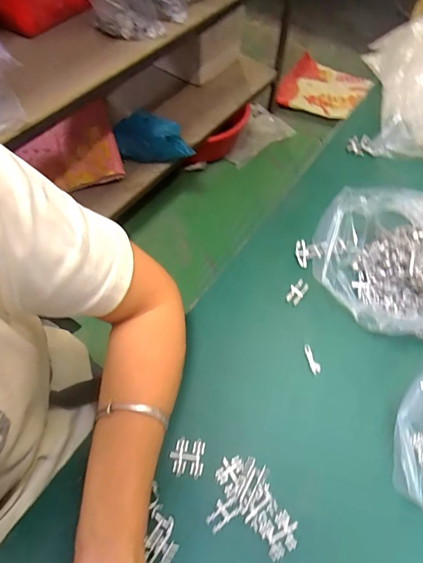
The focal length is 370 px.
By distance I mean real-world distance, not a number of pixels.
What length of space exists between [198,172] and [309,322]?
1.19 m

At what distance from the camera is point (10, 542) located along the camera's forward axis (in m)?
0.29

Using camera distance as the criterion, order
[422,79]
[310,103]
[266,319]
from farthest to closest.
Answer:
[310,103]
[422,79]
[266,319]

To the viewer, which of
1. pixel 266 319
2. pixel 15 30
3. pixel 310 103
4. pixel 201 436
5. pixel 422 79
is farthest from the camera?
pixel 310 103

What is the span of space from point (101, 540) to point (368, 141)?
57.6 cm

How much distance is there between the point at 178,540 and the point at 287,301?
0.25 metres

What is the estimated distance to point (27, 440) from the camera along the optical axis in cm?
31.8

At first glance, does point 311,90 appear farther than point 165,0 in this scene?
Yes

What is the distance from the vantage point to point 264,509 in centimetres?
31.0

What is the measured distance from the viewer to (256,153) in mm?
1604

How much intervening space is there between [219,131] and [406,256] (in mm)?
1073

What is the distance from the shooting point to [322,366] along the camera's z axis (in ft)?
1.24

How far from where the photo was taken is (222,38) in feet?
4.54

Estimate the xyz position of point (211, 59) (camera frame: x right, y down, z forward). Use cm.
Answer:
(0.1, -85.1, 139.9)

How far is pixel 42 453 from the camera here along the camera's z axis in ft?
1.27

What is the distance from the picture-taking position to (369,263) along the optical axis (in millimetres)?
430

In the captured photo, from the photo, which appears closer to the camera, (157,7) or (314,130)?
(157,7)

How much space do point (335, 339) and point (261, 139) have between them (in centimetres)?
137.5

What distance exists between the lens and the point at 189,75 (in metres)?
1.34

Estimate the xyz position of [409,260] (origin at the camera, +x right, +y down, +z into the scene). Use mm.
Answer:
(213, -23, 394)

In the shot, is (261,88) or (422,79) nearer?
(422,79)

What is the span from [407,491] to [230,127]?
124.9 cm

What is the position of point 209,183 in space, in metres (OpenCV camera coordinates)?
(-0.008, -0.395, 1.463)
